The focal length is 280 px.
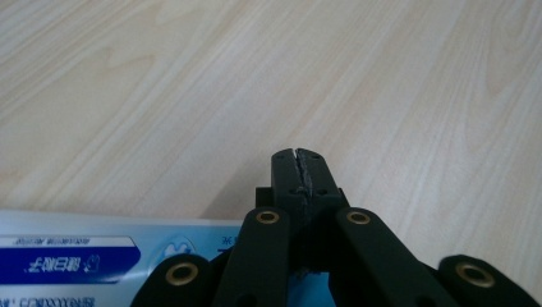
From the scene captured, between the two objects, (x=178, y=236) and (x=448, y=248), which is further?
(x=448, y=248)

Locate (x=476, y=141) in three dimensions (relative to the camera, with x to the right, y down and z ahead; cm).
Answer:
(11.2, -0.7, 15.0)

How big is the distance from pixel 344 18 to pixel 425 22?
0.175ft

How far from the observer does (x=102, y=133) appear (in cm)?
13.1

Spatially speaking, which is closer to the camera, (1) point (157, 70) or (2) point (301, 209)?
(2) point (301, 209)

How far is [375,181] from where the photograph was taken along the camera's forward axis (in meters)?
0.137

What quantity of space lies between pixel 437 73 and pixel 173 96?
151mm

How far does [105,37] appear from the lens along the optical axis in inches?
5.88

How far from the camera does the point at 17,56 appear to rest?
0.141m

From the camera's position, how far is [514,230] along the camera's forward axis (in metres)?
0.135

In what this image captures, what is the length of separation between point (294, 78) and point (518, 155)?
5.06 inches

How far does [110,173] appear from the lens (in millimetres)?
125

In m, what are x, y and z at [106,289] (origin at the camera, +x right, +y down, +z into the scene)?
(-0.054, 0.045, 0.091)

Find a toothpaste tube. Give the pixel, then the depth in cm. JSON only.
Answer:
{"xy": [109, 260], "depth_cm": 9.2}

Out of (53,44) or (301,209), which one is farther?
(53,44)

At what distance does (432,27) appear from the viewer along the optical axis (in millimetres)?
175

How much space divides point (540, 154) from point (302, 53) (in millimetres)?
142

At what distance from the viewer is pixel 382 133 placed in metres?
0.146
